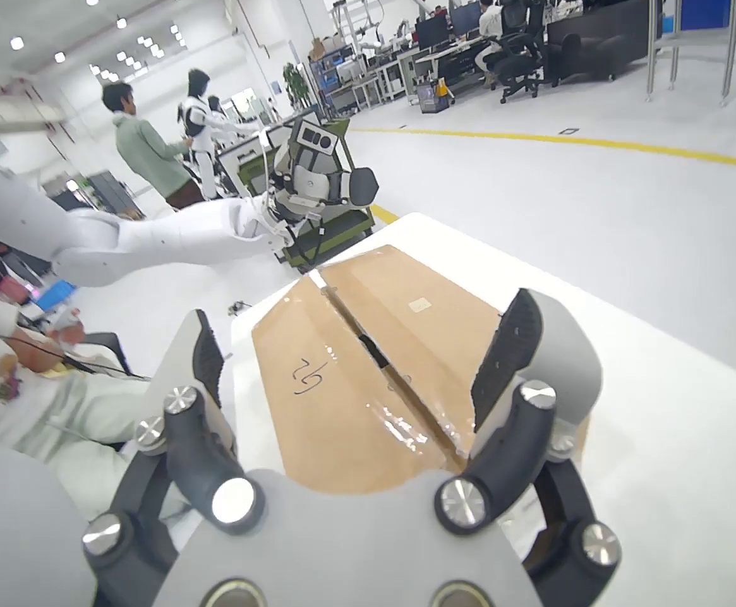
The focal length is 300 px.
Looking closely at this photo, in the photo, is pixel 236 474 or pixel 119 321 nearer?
pixel 236 474

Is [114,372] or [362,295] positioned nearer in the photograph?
[362,295]

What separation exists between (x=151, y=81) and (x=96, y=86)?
2.911 feet

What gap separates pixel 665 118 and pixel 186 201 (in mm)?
3660

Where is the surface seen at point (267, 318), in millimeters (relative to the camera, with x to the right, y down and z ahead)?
(-147, 21, 425)

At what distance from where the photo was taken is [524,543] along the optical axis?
0.887 feet

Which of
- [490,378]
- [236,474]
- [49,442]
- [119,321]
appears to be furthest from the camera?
[119,321]

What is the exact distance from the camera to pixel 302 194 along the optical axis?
40.8 cm

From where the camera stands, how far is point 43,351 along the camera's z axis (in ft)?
2.657

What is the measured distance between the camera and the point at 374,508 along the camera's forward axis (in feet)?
0.183

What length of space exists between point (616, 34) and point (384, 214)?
105.12 inches

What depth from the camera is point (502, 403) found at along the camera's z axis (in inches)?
3.09

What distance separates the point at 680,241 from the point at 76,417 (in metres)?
2.158

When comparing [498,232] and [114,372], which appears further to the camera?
[498,232]

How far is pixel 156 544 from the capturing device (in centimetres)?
6.0

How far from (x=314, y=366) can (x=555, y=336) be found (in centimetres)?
26.0

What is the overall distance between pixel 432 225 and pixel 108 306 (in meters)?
3.550

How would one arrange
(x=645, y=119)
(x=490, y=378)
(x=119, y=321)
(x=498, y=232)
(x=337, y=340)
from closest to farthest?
(x=490, y=378)
(x=337, y=340)
(x=498, y=232)
(x=645, y=119)
(x=119, y=321)

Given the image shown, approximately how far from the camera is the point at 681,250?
3.643 feet

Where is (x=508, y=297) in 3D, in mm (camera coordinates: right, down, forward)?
(234, -9, 506)

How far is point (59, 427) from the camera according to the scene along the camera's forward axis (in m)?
0.714

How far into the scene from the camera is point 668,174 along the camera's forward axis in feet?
4.735

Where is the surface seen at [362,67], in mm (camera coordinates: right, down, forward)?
(-135, -4553, 5500)
